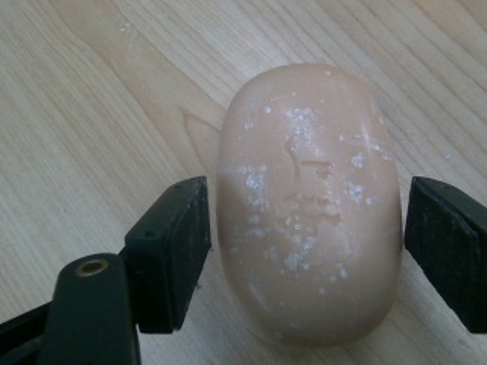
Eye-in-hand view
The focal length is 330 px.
How wide should I open the fingers to get around the pale peach oval soap bar? About 4.7 cm, judging by the image.
wondering how long the pale peach oval soap bar is It's about 7.3 cm long.
